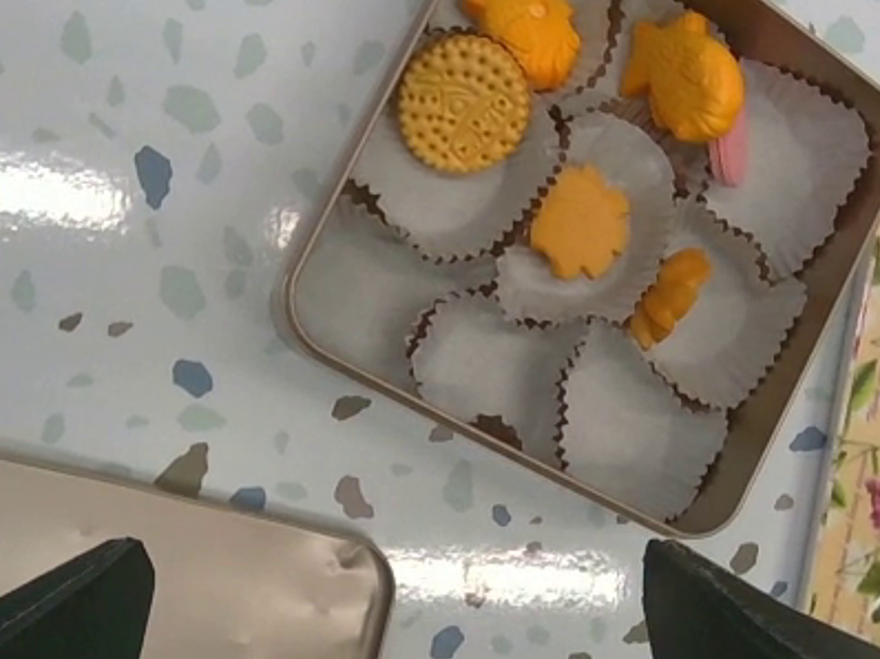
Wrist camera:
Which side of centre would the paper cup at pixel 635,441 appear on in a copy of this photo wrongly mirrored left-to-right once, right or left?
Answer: left
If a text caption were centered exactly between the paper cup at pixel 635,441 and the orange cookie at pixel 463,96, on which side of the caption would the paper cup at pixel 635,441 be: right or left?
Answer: right
